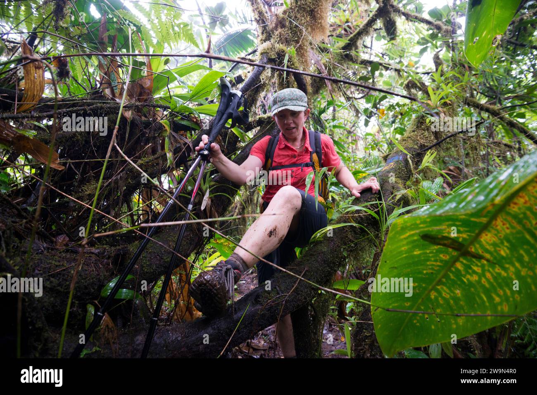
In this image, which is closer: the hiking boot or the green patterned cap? the hiking boot
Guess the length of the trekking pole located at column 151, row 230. 1.04 metres
